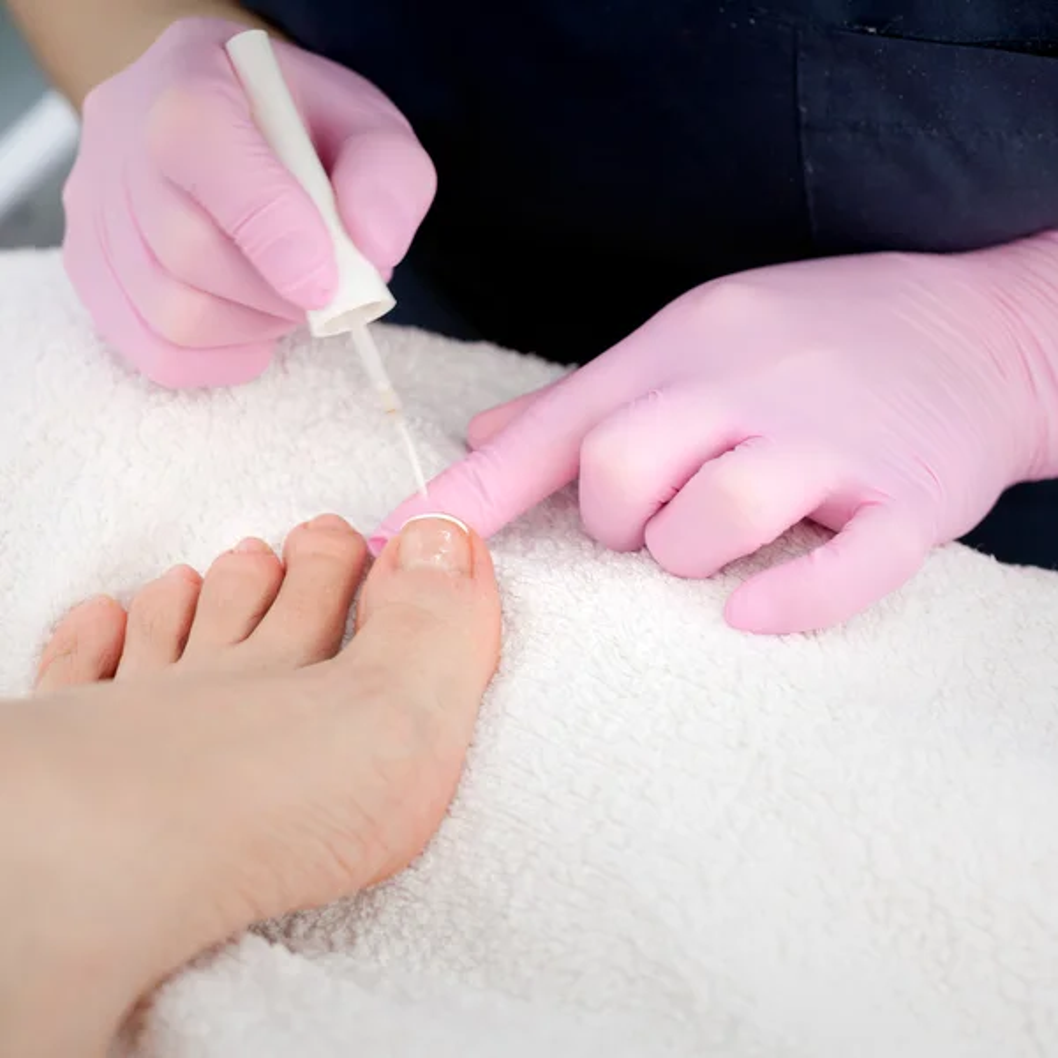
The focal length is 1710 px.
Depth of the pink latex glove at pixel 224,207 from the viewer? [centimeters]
32.8 cm.
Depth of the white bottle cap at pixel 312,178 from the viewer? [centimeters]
32.9 cm.
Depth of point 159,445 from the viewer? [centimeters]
35.5 cm.
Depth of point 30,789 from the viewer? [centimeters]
27.0 cm.
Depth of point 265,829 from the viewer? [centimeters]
28.4 cm.
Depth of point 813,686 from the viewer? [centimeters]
31.4 cm.
